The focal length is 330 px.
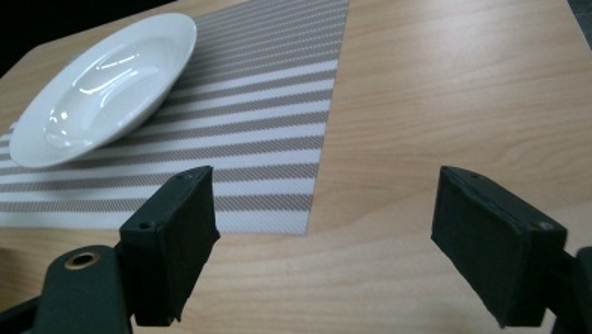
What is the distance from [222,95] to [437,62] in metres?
0.18

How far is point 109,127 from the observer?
340 mm

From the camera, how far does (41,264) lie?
0.26 m

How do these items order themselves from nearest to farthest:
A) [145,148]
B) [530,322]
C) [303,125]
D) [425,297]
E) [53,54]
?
[530,322], [425,297], [303,125], [145,148], [53,54]

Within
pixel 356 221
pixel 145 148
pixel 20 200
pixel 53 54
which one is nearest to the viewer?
pixel 356 221

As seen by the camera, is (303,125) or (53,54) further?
(53,54)

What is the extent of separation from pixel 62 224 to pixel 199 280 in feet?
0.53

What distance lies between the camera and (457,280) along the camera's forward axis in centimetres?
14.3

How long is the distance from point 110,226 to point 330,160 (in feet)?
0.58

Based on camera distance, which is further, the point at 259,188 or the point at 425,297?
the point at 259,188

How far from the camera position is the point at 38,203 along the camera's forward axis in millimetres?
307

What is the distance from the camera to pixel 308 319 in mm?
157

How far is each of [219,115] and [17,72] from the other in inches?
21.55

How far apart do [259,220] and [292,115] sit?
0.09 m

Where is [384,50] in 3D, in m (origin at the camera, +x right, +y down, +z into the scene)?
(0.068, -0.089, 0.248)

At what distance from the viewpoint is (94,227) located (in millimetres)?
257

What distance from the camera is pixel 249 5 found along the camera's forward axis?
0.39m

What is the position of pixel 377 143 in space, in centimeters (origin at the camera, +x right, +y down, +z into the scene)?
(5.0, -1.4, 20.1)

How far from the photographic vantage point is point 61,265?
2.48 inches

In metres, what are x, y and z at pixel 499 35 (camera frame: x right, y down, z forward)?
(0.135, -0.088, 0.215)

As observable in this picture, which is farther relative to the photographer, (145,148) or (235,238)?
(145,148)

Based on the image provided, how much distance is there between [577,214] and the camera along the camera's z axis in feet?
0.46

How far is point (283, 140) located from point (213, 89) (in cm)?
11.6
